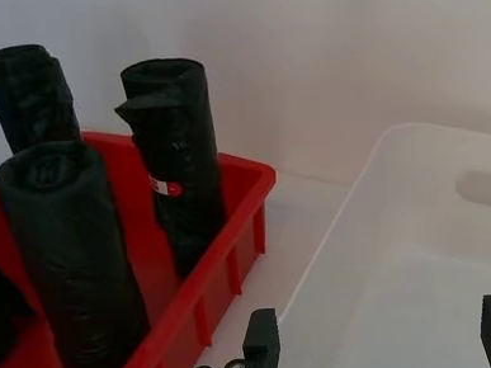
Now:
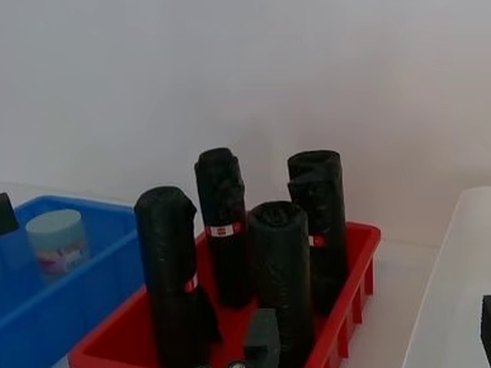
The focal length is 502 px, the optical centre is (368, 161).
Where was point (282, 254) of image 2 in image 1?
[56, 232]
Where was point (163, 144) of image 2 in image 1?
[6, 32]
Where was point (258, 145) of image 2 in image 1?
[131, 43]
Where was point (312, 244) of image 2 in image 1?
[165, 193]
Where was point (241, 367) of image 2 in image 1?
on the gripper
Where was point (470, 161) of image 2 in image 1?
[405, 86]
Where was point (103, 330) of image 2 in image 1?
out of view
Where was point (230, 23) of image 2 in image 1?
out of view
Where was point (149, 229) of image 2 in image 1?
out of view
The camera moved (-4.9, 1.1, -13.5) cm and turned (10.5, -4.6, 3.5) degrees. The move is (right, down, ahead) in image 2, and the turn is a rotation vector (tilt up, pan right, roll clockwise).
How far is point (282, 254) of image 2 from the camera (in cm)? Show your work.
In image 1: (56, 232)
Lens distortion: small
Without the rotation = (56, 232) rotated by (-10.5, 4.6, -3.5) degrees = (104, 342)
Shift in x = 104 - 282 = -178 px
Pixels from centre = 104 - 368 = -264 px
Depth = (focal length * move right - pixels from centre * move ahead) / shift = (502 * (-4.9) - (-264) * (-13.5)) / (-178) = (-2459.8 - 3564) / (-178) = -6023.8 / (-178) = 33.8 cm
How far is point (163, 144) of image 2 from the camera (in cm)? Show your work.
In image 1: (6, 32)
Lens distortion: too large to triangulate
Depth by eye ~ 67.4 cm
